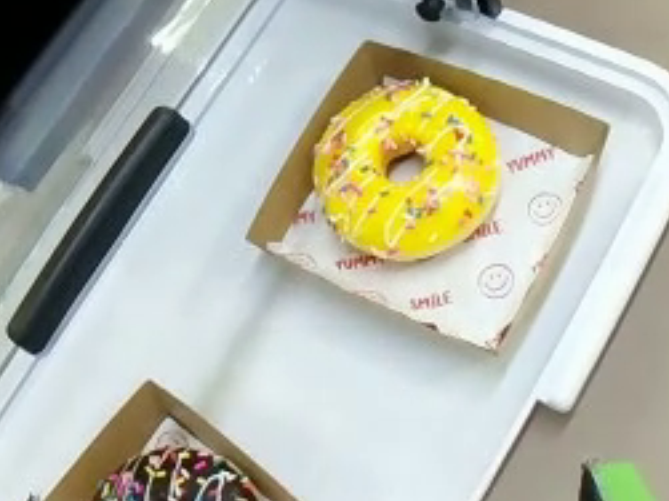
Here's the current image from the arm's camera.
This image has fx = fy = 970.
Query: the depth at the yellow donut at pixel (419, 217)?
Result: approx. 18.0 inches
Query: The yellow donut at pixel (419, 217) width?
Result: approx. 3.6 inches
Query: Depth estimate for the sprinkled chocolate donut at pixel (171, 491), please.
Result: approx. 16.7 inches
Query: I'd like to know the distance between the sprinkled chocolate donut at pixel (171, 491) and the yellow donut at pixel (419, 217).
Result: approx. 6.8 inches
